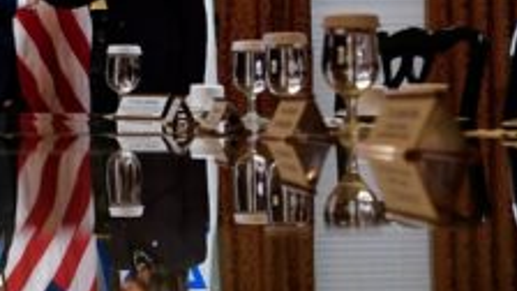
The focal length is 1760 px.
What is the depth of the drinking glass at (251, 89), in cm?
337.1
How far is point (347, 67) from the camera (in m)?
2.65
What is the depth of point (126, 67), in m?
3.92
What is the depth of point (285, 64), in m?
3.10
